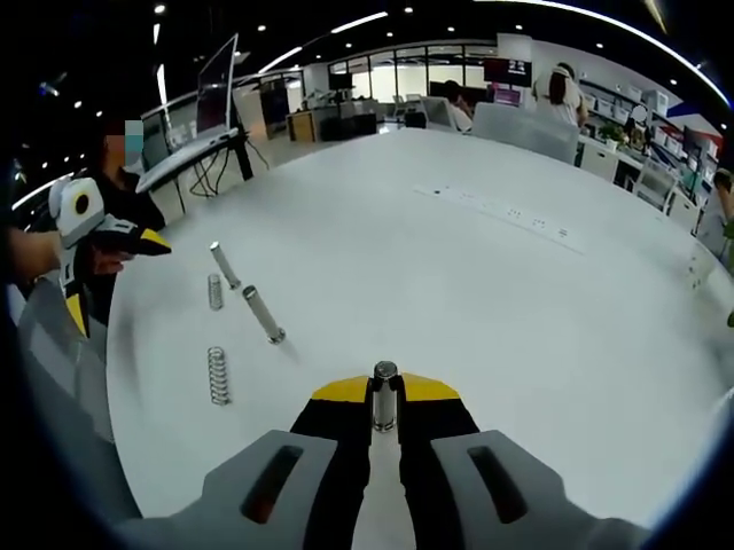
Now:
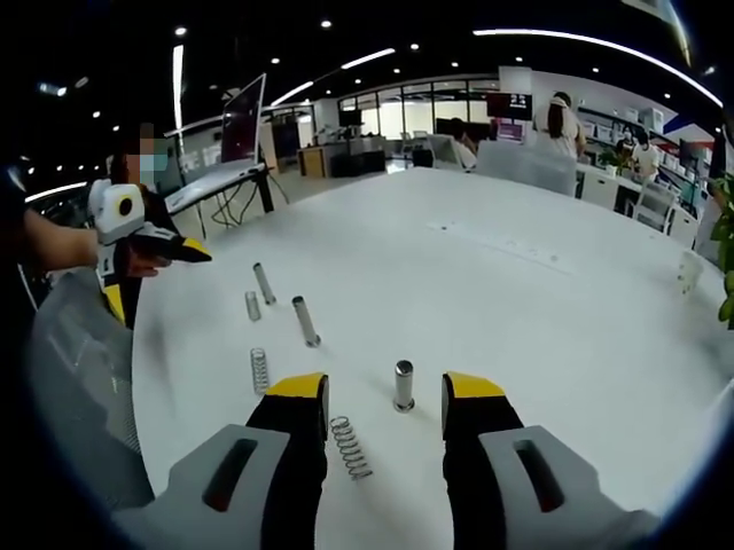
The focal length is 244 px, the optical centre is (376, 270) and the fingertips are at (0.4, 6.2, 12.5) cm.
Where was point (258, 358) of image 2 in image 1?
[217, 357]
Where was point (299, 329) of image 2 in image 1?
[260, 324]
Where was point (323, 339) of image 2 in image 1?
[287, 334]
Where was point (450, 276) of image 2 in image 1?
[443, 252]
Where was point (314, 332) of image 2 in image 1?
[277, 326]
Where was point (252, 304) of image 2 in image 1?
[215, 289]
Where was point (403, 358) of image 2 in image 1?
[384, 358]
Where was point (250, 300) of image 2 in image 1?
[213, 285]
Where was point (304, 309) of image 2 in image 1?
[260, 303]
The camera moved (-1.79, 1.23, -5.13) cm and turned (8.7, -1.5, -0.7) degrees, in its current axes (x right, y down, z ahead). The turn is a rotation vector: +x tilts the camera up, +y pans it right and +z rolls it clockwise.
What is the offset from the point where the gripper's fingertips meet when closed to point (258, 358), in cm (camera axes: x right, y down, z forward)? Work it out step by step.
Match in image 1: (217, 357)
Lens distortion: too large to triangulate
Depth: about 22.0 cm
Right of the camera: about -12.3 cm
Down from the camera: about 9.1 cm
From the fingertips = (right, down, depth) - fingertips = (-12.3, 9.1, 22.0) - (0.4, 6.2, 12.5) = (-12.7, 2.9, 9.5) cm
Between the fingers? no
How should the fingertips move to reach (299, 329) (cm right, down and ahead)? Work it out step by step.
Match in image 1: (260, 324)
Lens distortion: too large to triangulate
Depth: about 26.1 cm
Right of the camera: about -8.7 cm
Down from the camera: about 6.6 cm
From the fingertips = (right, down, depth) - fingertips = (-8.7, 6.6, 26.1) - (0.4, 6.2, 12.5) = (-9.1, 0.4, 13.6) cm
Between the fingers? no
